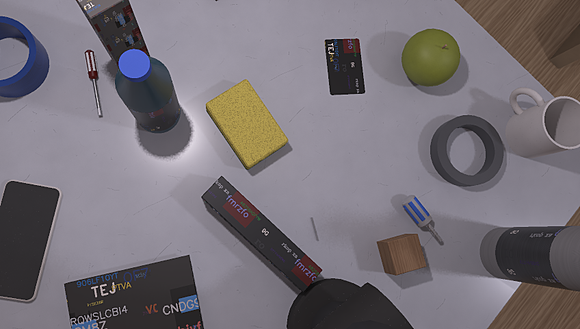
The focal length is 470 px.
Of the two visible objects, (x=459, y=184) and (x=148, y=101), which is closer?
(x=148, y=101)

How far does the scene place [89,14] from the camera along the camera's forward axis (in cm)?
46.5

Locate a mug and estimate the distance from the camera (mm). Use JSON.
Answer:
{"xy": [532, 128], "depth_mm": 670}

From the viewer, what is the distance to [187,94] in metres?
0.666

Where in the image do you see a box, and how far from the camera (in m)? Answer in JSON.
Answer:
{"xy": [261, 234], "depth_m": 0.609}

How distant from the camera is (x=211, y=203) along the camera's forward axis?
0.605 m

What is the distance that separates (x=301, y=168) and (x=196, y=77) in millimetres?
198

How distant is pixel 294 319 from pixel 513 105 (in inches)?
17.80

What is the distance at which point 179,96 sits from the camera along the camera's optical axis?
66.4 cm

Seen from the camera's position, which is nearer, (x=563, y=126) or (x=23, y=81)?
(x=23, y=81)

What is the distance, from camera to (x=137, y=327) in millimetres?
596

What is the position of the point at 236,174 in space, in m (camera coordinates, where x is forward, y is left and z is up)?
(0.661, 0.075, -0.014)

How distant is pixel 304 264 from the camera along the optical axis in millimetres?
612

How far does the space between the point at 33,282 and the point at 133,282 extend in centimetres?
12.3

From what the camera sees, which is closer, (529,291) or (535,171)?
(535,171)

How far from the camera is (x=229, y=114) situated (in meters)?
0.638

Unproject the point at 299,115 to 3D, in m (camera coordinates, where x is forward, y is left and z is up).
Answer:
(0.687, -0.014, 0.071)

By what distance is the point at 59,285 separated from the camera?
607mm

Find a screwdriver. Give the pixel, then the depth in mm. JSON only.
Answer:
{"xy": [419, 214], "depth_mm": 668}

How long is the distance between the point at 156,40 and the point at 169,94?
174mm
